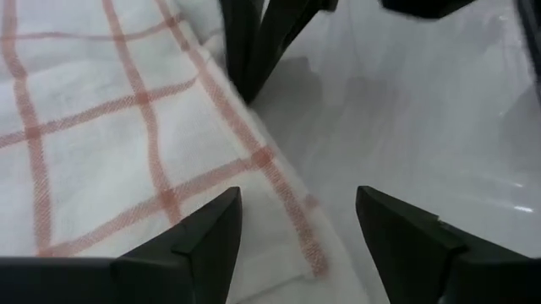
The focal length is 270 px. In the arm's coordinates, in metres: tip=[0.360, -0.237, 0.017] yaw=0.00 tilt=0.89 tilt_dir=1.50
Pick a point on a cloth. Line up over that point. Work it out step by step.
Cloth: at (132, 138)
Spot straight below the gripper: (292, 215)
Error right in the picture ≈ -0.084 m
Error up in the picture ≈ 0.042 m
Picture right, in the arm's axes = (cos(yaw), sin(yaw)) = (cos(0.00), sin(0.00)) = (1.000, 0.000)
Picture up, in the arm's axes = (-sin(yaw), cos(yaw)) = (0.000, 1.000)
Move = error right × picture right + error up × picture up = -0.084 × (1.000, 0.000) + 0.042 × (0.000, 1.000) = (-0.084, 0.042) m
Target = tip + move = (0.360, -0.237) + (-0.084, 0.042) = (0.276, -0.195) m
Length of the move = √((-0.084)² + 0.042²) = 0.094 m
Lined up before the move (within 0.02 m)? 0.094 ≥ 0.02, so no
